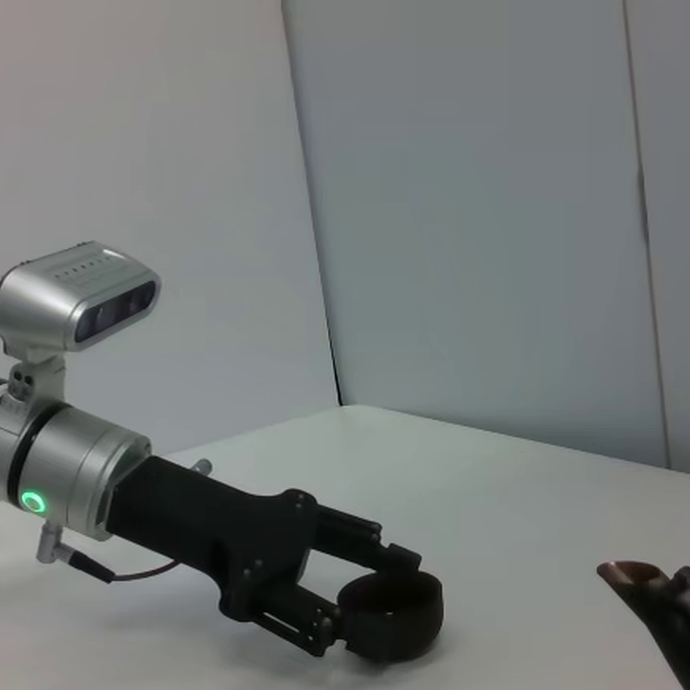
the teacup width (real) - 4.9 centimeters
